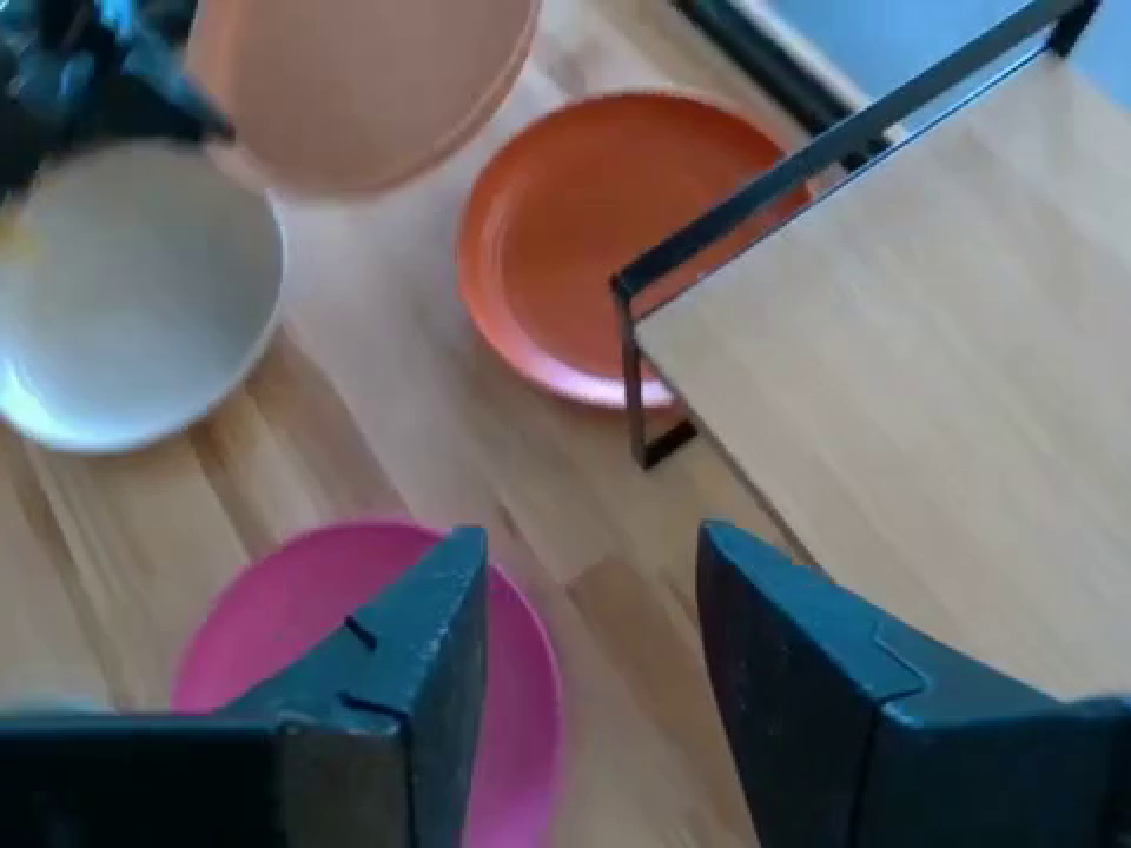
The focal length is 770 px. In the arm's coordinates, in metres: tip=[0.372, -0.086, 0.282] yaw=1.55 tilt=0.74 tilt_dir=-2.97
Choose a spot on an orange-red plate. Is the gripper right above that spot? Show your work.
Orange-red plate: at (620, 166)
Where the gripper would land: (644, 671)
Error right in the picture ~ 0.001 m
Error up in the picture ~ 0.290 m
Picture right, in the arm's axes = (cos(yaw), sin(yaw)) = (cos(1.55), sin(1.55)) = (0.021, 1.000)
Picture up, in the arm's axes = (-sin(yaw), cos(yaw)) = (-1.000, 0.021)
Move = error right * picture right + error up * picture up = 0.001 * (0.021, 1.000) + 0.290 * (-1.000, 0.021) = (-0.290, 0.007) m
Goal = tip + move = (0.372, -0.086) + (-0.290, 0.007) = (0.082, -0.079) m
Length of the move = sqrt((-0.290)**2 + 0.007**2) = 0.290 m
Lined up (within 0.02 m)? 0.290 >= 0.02, so no
